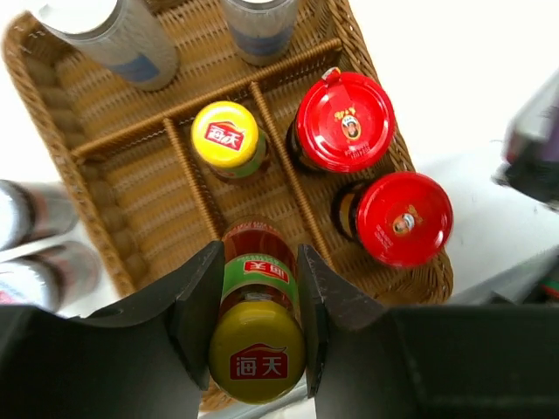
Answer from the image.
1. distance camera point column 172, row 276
Approximately 0.103 m.
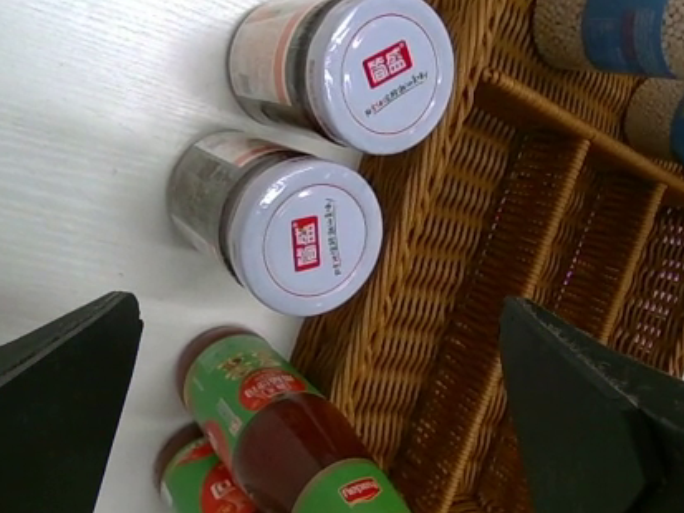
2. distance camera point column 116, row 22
Approximately 0.274 m.
